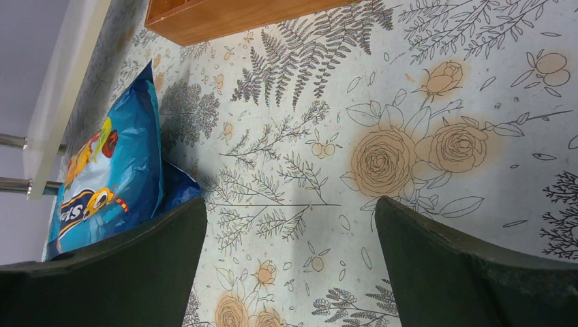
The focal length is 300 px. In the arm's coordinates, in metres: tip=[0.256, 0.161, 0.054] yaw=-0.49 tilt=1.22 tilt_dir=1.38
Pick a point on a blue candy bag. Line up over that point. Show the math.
Blue candy bag: at (109, 199)
Spot straight below the gripper: (341, 209)
Gap right in the picture ≈ -0.195 m
Gap up in the picture ≈ 0.017 m
Picture right, in the arm's axes = (cos(yaw), sin(yaw)) = (cos(-0.49), sin(-0.49)) = (0.882, -0.471)
Picture up, in the arm's axes = (-sin(yaw), cos(yaw)) = (0.471, 0.882)
Move = gap right · picture right + gap up · picture up = -0.195 · (0.882, -0.471) + 0.017 · (0.471, 0.882) = (-0.164, 0.107) m
New position = tip + move = (0.256, 0.161) + (-0.164, 0.107) = (0.092, 0.268) m
Distance to move = √((-0.164)² + 0.107²) = 0.196 m
Lined up to begin with (within 0.02 m)? 0.196 ≥ 0.02, so no
